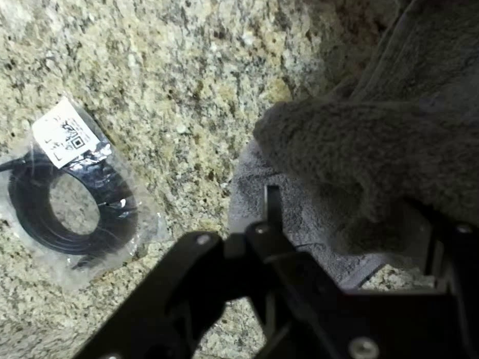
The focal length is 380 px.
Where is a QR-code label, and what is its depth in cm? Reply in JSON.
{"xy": [63, 135], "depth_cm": 37.1}
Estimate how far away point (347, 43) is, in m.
0.306
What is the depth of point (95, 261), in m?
0.445
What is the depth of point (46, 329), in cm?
51.1
